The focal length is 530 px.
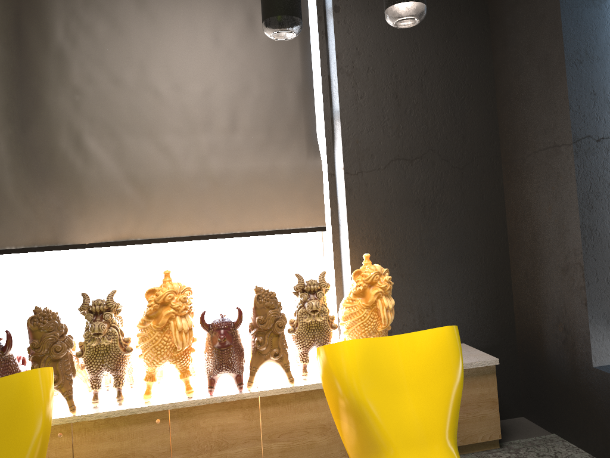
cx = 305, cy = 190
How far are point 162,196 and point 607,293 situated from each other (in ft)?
8.60

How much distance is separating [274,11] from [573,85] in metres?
2.08

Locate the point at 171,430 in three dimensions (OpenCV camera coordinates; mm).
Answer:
(-666, 1200, 2637)

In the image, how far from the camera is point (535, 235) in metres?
3.24

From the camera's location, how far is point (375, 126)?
133 inches

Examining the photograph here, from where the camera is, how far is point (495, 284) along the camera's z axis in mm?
3486

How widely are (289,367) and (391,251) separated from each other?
1.02 m

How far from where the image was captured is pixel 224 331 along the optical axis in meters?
2.64

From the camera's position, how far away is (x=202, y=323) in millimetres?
2638

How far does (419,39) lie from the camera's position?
348 cm

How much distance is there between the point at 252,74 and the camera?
3458 millimetres

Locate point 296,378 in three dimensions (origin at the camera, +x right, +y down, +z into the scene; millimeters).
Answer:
(-47, 1022, 2864)

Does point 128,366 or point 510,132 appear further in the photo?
point 510,132

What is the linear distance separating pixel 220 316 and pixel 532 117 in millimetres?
2181

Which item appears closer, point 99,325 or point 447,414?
point 447,414

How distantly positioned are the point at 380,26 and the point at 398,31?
121 mm

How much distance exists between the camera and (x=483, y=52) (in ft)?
11.7

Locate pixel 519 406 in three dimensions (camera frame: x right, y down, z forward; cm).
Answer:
(141, 142, 347)

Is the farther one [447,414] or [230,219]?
[230,219]

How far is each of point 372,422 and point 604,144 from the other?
2.01 meters

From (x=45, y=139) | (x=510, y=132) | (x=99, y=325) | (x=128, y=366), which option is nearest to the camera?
(x=99, y=325)

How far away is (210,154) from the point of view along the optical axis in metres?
3.36

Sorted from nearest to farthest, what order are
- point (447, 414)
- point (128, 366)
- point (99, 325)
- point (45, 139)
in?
point (447, 414) → point (99, 325) → point (128, 366) → point (45, 139)
